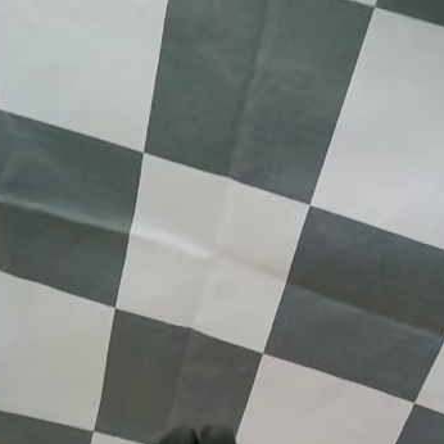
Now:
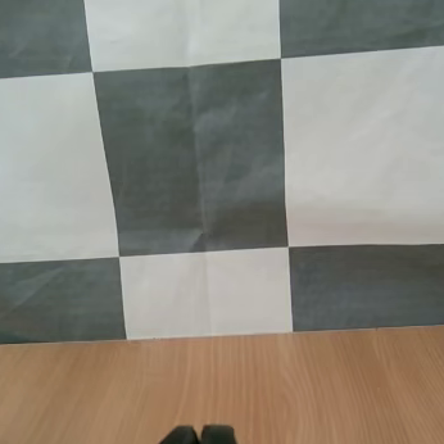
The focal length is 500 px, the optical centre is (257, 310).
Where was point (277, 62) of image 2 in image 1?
[260, 354]
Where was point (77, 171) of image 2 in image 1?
[80, 365]
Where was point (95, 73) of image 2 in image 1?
[117, 310]
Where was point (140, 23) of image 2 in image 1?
[164, 290]
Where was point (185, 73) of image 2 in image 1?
[187, 332]
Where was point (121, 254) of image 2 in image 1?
[95, 430]
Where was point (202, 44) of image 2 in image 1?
[207, 320]
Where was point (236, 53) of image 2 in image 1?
[231, 336]
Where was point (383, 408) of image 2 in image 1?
out of view
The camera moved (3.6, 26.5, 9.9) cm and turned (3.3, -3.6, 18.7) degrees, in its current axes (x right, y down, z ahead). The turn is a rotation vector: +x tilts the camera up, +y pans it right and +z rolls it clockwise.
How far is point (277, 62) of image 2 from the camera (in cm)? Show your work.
Same point in image 1: (260, 354)
Lens distortion: small
Without the rotation = (260, 354) rotated by (-3.3, 3.6, -18.7) degrees = (310, 374)
Disparity in y = 374 - 62 = 312 px
Pixels from centre = 374 - 310 = 64 px
Depth = (focal length · move down - pixels from centre · move ahead) / disparity = (500 · 26.5 - 64 · 9.9) / 312 = (13250 - 633.6) / 312 = 12616.4 / 312 = 40.4 cm
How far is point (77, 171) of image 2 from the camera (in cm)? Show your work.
Same point in image 1: (80, 365)
Lens distortion: small
Without the rotation = (80, 365) rotated by (-3.3, 3.6, -18.7) degrees = (144, 441)
Disparity in y = 441 - 171 = 270 px
Pixels from centre = 441 - 310 = 131 px
Depth = (focal length · move down - pixels from centre · move ahead) / disparity = (500 · 26.5 - 131 · 9.9) / 270 = (13250 - 1296.9) / 270 = 11953.1 / 270 = 44.3 cm
